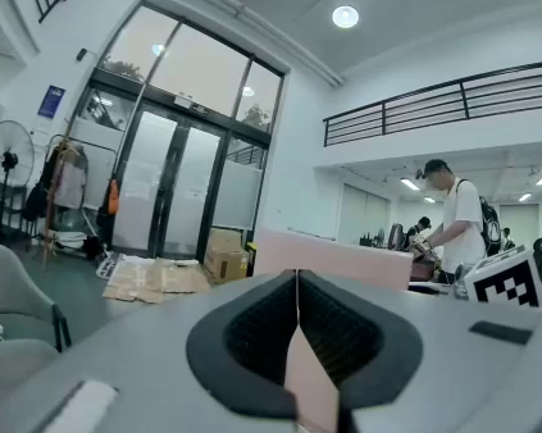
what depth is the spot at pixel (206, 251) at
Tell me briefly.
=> That's 3.11 meters.
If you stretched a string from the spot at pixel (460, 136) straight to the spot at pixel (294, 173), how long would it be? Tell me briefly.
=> 2.98 meters
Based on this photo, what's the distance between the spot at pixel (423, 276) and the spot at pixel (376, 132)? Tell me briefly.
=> Estimated: 2.88 meters.
